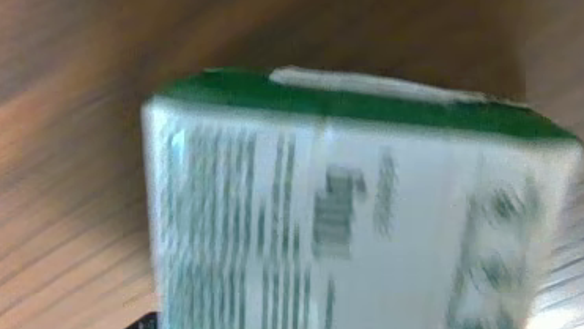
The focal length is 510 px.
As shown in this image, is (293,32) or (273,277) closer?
(273,277)

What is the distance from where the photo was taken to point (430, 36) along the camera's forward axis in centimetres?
8.4

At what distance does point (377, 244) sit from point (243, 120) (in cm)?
2.2

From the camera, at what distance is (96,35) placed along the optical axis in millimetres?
95

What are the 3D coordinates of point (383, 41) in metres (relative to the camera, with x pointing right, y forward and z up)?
(0.015, 0.085, 0.021)

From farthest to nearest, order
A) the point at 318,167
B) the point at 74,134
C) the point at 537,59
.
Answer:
the point at 74,134 > the point at 537,59 > the point at 318,167

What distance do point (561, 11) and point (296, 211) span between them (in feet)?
0.177

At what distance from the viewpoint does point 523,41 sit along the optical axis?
81 mm

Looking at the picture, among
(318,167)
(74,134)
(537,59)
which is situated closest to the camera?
(318,167)

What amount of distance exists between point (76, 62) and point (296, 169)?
58mm

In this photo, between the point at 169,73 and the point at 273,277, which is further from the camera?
the point at 169,73

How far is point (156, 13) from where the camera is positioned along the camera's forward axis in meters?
0.091

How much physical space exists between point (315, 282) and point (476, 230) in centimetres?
2.1

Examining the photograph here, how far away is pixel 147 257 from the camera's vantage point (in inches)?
4.40

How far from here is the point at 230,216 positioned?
0.064 meters

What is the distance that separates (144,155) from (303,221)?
0.168 ft

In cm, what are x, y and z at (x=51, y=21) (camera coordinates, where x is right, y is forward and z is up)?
(-4.4, 9.6, 2.6)

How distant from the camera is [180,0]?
0.293 feet

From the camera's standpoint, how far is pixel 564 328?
3.89 inches

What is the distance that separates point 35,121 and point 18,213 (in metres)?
0.023

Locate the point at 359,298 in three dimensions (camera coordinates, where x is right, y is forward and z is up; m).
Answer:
(0.009, 0.064, -0.017)

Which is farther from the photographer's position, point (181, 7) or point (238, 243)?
point (181, 7)

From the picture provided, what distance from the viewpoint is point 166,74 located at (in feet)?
0.312
